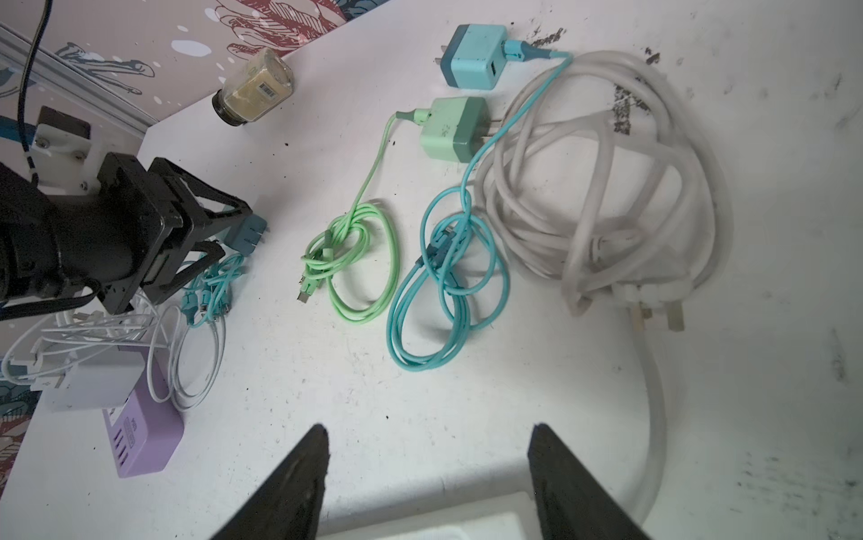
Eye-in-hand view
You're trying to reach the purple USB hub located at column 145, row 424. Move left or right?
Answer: Left.
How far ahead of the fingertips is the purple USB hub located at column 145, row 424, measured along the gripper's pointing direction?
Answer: 0.134 m.
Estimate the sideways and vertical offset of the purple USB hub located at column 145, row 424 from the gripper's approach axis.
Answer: Left: 0.268 m, then down: 0.168 m.
